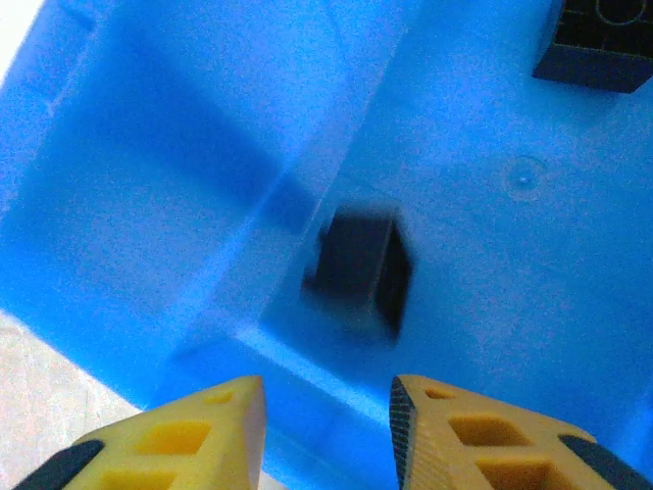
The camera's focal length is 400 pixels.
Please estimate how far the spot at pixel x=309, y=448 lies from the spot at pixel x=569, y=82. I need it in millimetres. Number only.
144
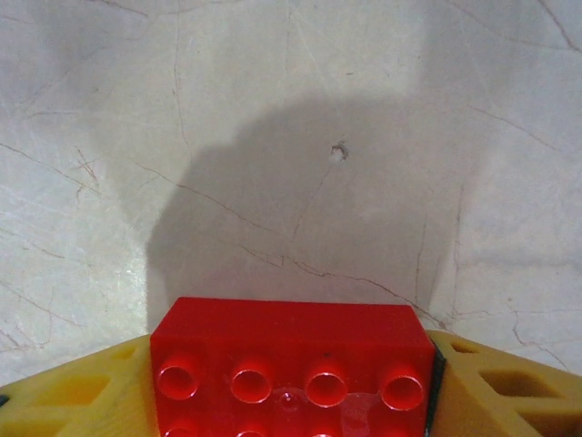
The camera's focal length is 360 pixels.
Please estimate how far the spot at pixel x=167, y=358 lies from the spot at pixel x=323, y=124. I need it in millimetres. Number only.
64
